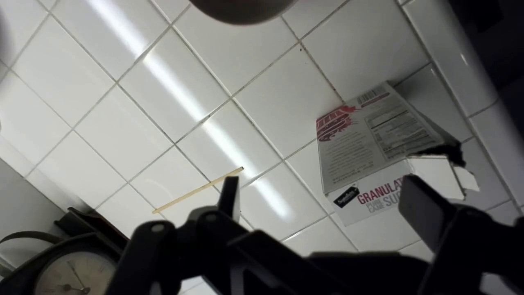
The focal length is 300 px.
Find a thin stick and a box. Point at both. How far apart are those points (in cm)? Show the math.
Thin stick: at (175, 201), depth ≈ 47.3 cm
Box: at (382, 144), depth ≈ 25.9 cm
Difference in the image plane ≈ 25.7 cm
Depth difference = 47.3 - 25.9 = 21.4 cm
Total distance = √(difference in the image plane² + depth difference²) = √(25.7² + 21.4²) = 33.4 cm
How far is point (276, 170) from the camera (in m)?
0.423
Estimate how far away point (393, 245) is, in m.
0.443
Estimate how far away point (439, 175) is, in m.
0.220
